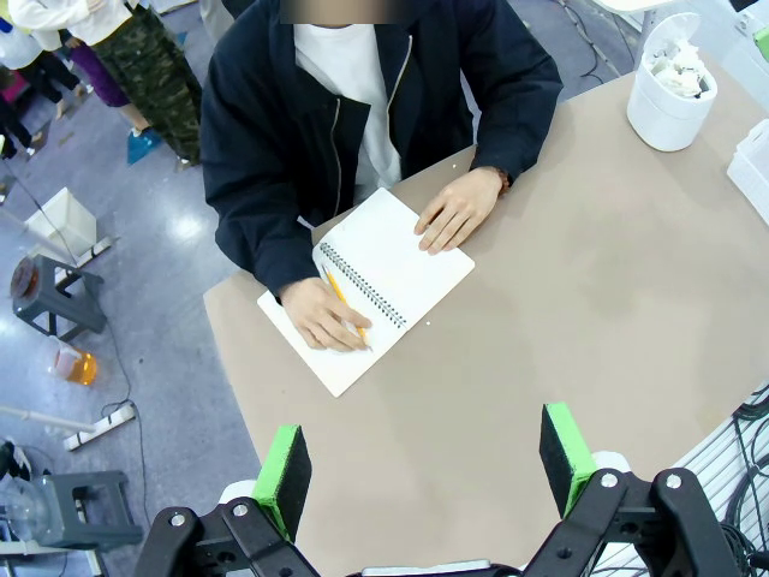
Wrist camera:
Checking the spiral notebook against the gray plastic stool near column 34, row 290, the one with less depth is the spiral notebook.
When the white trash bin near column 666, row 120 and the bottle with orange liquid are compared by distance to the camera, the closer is the white trash bin.
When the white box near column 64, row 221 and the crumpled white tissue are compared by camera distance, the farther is the white box.
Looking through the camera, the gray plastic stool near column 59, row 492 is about 1.164 m away.
